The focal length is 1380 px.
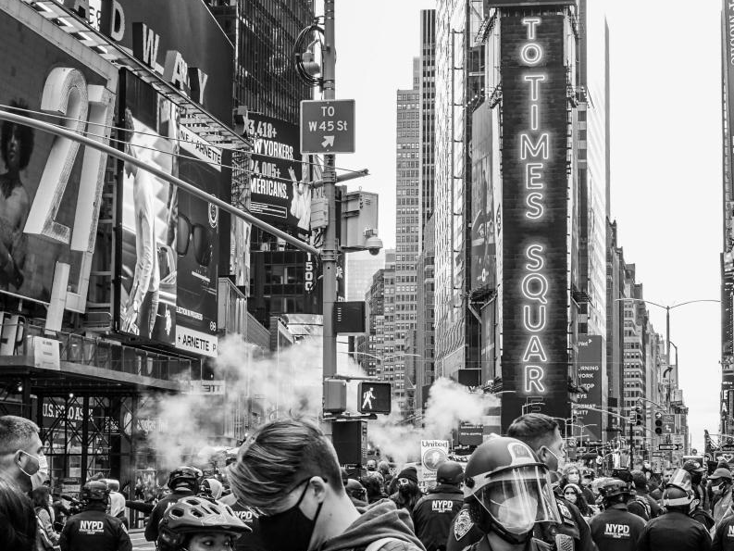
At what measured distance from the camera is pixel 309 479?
3.63 meters

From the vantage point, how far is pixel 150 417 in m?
60.7

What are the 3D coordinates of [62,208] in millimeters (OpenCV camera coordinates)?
(-10407, -2245, 48683)

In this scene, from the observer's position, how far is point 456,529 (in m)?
5.93

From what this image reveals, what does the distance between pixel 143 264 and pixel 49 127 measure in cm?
4175

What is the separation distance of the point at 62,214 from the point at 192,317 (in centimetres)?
1575

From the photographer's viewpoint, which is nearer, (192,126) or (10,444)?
(10,444)

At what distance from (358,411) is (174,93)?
4942cm

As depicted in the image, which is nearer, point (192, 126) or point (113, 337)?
point (113, 337)

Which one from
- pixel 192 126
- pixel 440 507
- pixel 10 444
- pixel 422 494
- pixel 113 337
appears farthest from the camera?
pixel 192 126

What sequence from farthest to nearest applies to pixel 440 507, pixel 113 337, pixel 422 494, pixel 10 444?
1. pixel 113 337
2. pixel 422 494
3. pixel 440 507
4. pixel 10 444

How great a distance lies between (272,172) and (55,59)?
33.9 meters

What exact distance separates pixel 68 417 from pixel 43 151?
13.9 m

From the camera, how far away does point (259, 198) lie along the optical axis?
15412 mm

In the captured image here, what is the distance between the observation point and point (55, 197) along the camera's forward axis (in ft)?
156

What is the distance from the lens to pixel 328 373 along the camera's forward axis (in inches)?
593

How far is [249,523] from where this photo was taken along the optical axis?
5380 mm

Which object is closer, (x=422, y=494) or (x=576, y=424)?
(x=422, y=494)

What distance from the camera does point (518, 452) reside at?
5.56 m

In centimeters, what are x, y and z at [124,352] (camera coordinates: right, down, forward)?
(-881, 285, 5122)

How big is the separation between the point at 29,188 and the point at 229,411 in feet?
95.9

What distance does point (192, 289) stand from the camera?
63.5 metres

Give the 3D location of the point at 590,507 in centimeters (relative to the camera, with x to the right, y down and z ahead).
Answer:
(251, 260, 1516)
